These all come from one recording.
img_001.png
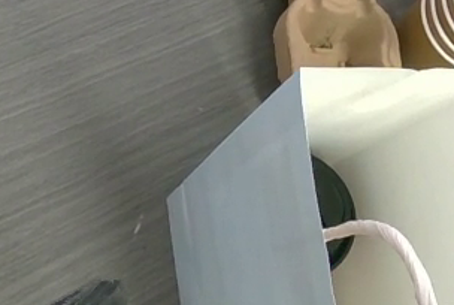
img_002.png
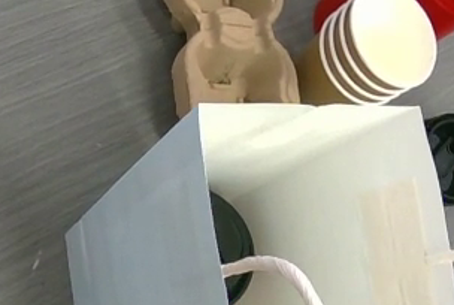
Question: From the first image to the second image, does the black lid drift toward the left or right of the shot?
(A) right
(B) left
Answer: B

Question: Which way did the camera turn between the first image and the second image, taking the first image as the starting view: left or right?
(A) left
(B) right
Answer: B

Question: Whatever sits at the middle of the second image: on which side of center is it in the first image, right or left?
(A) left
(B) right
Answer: B

